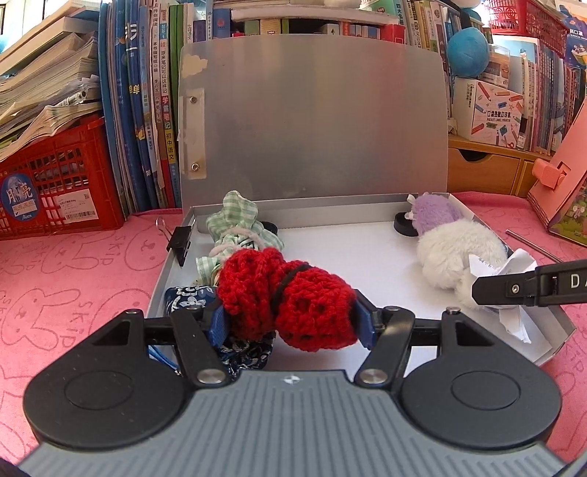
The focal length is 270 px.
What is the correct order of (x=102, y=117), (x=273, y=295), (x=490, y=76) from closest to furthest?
(x=273, y=295), (x=102, y=117), (x=490, y=76)

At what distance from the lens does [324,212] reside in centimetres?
28.2

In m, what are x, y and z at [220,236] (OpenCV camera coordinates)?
(-0.060, 0.005, 0.222)

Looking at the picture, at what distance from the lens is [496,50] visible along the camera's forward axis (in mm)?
269

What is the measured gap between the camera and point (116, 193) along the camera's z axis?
286 millimetres

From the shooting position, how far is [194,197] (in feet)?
0.915

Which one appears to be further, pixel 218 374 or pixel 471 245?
pixel 471 245

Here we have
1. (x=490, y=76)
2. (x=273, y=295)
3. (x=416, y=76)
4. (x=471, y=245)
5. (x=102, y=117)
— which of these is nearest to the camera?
(x=273, y=295)

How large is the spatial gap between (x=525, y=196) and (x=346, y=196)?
37.7cm

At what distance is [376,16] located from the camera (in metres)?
0.247

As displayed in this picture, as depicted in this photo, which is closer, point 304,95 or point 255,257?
point 255,257

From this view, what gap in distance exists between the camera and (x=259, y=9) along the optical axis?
234 millimetres

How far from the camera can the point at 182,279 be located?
0.206m

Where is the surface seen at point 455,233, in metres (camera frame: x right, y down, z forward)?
(0.134, 0.003, 0.199)

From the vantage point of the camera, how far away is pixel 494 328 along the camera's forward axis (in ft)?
0.521

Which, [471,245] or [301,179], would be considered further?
[301,179]

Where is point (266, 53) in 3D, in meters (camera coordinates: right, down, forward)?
(-0.029, -0.193, 0.253)

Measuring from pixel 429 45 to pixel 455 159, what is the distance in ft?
0.591

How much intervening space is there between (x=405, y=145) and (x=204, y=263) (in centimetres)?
25.0

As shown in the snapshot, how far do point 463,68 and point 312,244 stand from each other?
33.4cm

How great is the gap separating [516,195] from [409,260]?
1.074ft

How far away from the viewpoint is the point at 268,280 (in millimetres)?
128

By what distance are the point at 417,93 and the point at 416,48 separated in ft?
0.199
